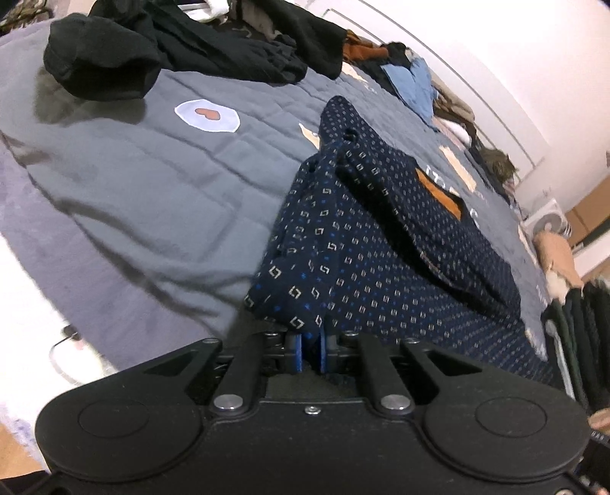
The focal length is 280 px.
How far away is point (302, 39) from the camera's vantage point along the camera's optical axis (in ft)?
1.551

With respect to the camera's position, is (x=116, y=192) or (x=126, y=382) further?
(x=116, y=192)

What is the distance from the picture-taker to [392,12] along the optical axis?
4.143 ft

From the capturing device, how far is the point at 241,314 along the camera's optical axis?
0.578 ft

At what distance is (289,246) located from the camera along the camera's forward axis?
0.583 ft

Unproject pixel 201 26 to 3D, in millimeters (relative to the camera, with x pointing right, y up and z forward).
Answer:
(-152, 304, 274)

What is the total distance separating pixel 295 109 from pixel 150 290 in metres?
0.313

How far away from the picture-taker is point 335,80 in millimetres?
597

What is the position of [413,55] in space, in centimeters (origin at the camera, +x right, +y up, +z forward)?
(52.4, 101.8, 116.0)

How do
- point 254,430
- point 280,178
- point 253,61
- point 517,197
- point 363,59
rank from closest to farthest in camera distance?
point 254,430, point 280,178, point 253,61, point 363,59, point 517,197

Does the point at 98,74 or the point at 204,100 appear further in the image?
the point at 204,100

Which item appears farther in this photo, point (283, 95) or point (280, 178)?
point (283, 95)

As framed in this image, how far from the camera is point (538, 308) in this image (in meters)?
0.609

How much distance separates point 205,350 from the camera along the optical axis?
89 mm

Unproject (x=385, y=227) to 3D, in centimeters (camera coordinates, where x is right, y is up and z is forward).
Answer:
(7.2, 2.3, 27.6)

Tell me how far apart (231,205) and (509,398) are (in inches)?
8.16

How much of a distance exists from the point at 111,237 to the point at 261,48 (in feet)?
1.256

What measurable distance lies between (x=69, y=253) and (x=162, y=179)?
0.088 meters

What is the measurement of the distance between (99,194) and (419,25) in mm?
1946

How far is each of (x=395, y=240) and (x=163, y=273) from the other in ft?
0.692

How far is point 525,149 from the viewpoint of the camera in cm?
149.9

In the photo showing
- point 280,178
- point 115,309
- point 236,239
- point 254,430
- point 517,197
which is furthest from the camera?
point 517,197

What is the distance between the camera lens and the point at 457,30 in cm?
121.7
